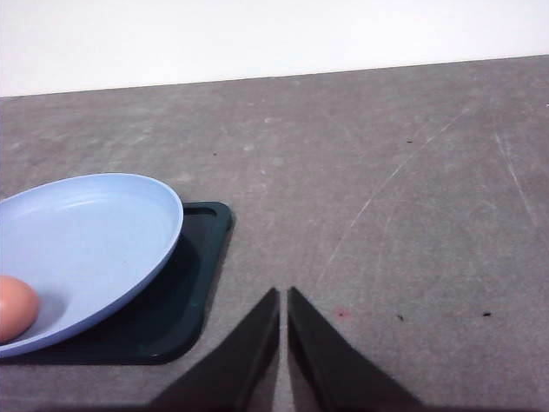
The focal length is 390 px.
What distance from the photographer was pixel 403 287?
0.269 metres

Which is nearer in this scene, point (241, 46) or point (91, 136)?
point (91, 136)

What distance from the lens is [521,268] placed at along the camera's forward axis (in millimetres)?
272

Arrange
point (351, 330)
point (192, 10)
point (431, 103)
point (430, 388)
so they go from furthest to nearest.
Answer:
point (192, 10) > point (431, 103) > point (351, 330) > point (430, 388)

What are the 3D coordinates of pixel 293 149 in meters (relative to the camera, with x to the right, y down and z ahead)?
(0.022, -0.065, 0.453)

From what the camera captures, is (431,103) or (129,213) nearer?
(129,213)

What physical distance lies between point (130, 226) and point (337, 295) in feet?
0.611

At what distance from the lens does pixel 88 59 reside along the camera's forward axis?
26.90 inches

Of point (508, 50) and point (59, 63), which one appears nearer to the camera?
point (508, 50)

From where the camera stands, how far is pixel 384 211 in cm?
34.0

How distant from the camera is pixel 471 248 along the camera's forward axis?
0.960 feet

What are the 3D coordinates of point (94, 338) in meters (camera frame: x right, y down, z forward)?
(-0.115, 0.085, 0.255)

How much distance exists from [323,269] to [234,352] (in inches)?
8.40

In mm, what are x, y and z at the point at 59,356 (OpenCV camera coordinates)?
(-133, 93, 246)

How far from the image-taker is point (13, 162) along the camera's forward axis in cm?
49.7

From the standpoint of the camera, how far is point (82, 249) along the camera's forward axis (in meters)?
0.325

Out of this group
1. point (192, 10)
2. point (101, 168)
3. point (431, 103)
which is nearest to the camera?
point (101, 168)

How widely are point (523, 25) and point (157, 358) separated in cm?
70.2

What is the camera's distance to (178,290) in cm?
28.1

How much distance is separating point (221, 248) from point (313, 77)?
0.440m

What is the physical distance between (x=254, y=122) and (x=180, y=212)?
255mm

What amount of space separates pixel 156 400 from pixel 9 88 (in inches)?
32.85

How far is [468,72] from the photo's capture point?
23.91 inches
